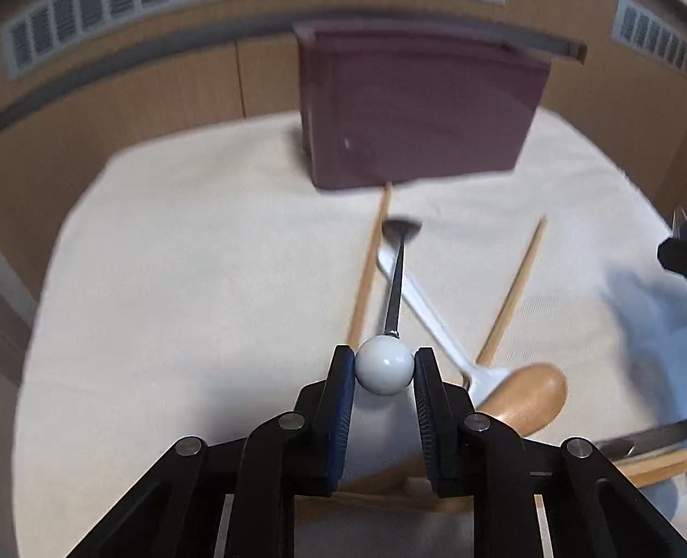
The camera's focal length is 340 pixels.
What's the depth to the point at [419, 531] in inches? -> 4.2
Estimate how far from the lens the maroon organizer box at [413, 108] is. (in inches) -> 7.8
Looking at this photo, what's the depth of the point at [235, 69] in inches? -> 11.6
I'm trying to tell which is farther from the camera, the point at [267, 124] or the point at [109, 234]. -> point at [267, 124]
